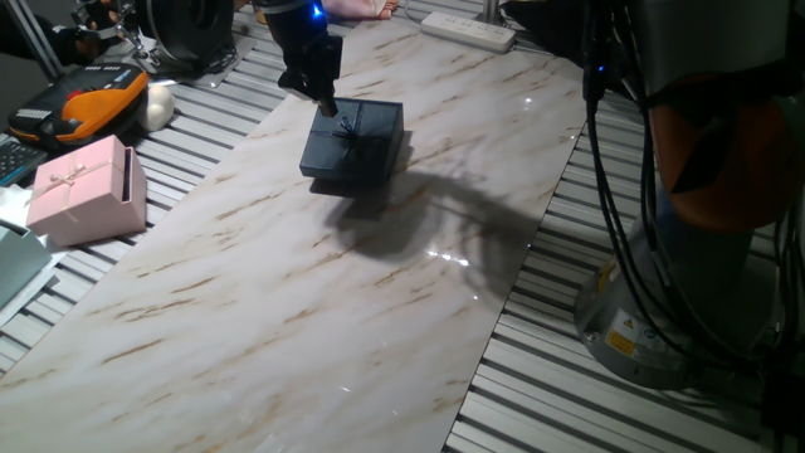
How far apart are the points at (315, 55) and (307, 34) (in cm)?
4.0
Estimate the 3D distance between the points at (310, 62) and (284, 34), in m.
0.052
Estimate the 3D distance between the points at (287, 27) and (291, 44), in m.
0.024
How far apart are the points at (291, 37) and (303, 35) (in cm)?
1.6
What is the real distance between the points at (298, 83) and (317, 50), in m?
0.057
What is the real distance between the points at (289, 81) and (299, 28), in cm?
6.7
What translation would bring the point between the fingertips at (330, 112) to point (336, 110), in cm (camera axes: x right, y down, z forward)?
1.0, -0.2, -0.6
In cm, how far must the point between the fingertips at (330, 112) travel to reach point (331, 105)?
1.3
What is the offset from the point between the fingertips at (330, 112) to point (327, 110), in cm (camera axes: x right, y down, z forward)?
-0.1, 0.0, -1.7
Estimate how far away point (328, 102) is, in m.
0.817
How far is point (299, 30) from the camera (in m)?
0.716
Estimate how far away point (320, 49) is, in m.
0.773
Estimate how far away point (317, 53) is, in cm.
77.3
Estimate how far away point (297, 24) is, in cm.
71.1
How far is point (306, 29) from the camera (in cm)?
71.7
